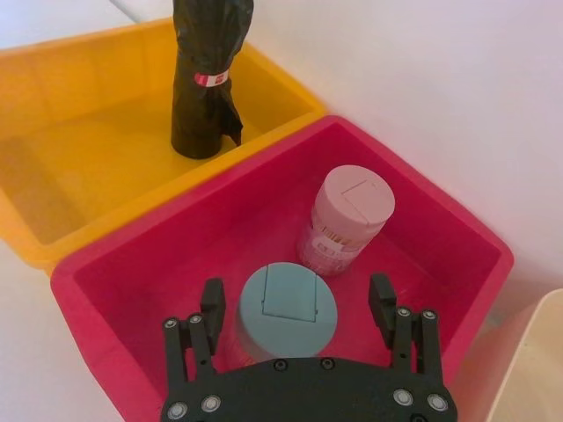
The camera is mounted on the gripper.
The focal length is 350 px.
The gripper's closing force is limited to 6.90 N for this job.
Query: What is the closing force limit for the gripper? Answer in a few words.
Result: 6.90 N
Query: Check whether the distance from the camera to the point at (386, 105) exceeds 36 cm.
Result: No.
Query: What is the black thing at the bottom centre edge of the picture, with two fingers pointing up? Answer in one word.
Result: Gripper
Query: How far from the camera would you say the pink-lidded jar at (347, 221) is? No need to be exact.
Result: About 21 cm from the camera.
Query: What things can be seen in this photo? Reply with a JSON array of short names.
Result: ["yellow bin", "red bin", "pale cream container", "black plastic-wrapped item", "container with a blue-grey lid", "container with a pink lid", "black gripper"]
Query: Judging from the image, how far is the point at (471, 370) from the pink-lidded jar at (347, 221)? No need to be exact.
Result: 13 cm
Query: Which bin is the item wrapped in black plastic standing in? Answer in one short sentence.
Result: It is standing in the yellow bin.
